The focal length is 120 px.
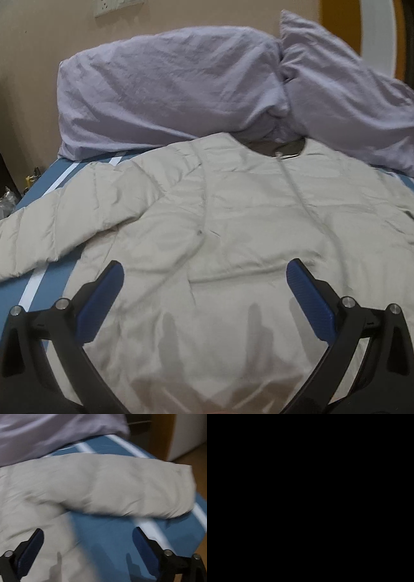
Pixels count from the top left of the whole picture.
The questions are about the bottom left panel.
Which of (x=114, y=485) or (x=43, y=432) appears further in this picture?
(x=43, y=432)

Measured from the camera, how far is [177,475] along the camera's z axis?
0.219m

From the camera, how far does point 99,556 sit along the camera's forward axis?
0.162 m

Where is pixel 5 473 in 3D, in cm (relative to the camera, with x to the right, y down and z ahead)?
(-33.0, -8.4, 28.9)

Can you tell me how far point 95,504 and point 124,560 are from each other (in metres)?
0.103

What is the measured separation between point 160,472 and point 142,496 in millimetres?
89

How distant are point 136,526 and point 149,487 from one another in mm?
80

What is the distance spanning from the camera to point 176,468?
0.235 m

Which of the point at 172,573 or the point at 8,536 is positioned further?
the point at 8,536

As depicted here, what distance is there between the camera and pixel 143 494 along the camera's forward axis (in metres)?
0.207

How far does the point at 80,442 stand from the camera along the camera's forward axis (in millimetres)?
397

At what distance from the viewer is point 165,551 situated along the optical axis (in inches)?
2.81

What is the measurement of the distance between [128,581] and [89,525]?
4.51 inches

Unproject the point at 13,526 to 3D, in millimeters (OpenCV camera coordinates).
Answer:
(-159, 52, 159)

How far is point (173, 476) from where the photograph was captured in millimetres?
222

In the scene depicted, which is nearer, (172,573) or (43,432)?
(172,573)

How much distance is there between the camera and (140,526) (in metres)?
0.189
